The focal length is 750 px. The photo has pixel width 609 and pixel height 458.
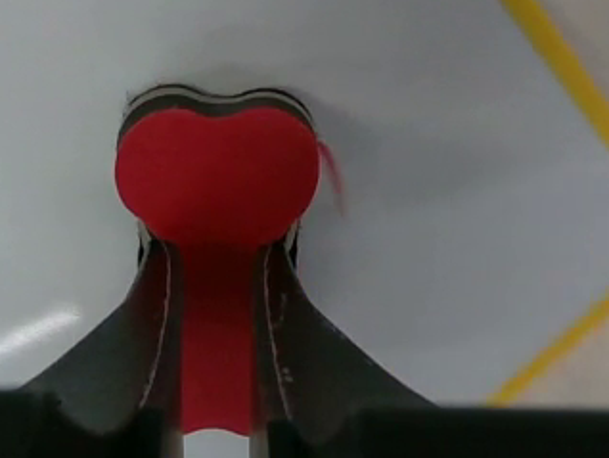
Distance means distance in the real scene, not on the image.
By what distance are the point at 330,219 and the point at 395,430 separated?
0.156 m

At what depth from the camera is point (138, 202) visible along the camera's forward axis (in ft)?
0.446

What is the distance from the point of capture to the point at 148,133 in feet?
0.436

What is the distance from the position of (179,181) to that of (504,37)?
95 mm

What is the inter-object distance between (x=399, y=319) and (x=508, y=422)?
172 millimetres

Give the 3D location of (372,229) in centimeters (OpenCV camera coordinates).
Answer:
(1.7, 0.0, 19.6)

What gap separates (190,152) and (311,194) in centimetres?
2.4

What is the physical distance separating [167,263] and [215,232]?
13mm

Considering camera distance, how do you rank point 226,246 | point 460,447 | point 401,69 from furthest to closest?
point 401,69, point 226,246, point 460,447

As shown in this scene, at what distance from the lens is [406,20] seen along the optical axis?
180 mm

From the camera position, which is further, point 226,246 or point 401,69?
point 401,69

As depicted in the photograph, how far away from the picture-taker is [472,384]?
217 millimetres

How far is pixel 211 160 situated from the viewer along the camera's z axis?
0.136 metres

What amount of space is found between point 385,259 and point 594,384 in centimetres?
7.1

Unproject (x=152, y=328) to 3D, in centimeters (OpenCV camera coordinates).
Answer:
(-2.0, 1.3, 9.8)

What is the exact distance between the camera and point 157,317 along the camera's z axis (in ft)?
0.340

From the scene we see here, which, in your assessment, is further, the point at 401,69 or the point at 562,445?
the point at 401,69

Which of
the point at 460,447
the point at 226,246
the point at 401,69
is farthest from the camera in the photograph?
the point at 401,69

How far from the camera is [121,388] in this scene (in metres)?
0.078

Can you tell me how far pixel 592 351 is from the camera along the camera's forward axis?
21.8 centimetres

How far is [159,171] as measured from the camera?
0.443 ft

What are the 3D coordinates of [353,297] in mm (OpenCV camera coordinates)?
(12, 18, 202)
